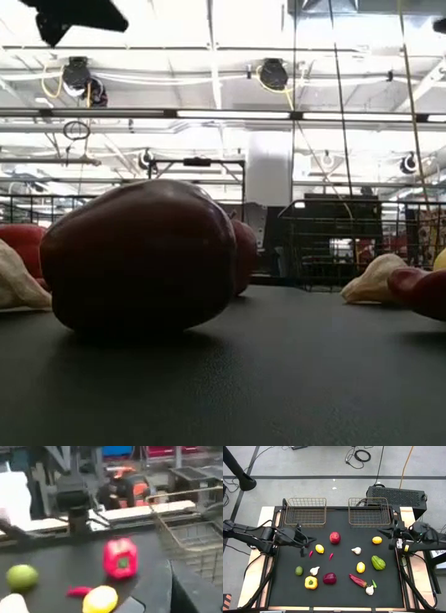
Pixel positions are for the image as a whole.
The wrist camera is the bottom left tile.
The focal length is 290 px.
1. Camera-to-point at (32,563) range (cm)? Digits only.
71.9
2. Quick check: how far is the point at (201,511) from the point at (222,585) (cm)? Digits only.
33.1
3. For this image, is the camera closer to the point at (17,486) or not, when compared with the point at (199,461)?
Yep.
